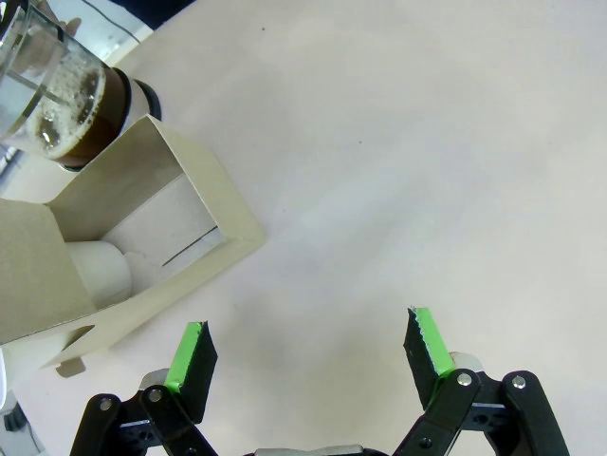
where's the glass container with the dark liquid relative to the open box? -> It's right next to the box, on the table at the upper left.
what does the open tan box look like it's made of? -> thin cardboard
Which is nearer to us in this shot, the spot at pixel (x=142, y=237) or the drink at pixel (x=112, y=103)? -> drink
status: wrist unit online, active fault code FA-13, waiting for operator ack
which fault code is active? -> FA-13
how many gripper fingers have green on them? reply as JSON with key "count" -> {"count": 2}
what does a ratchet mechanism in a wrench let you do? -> turn a fastener without repositioning the wrench each stroke
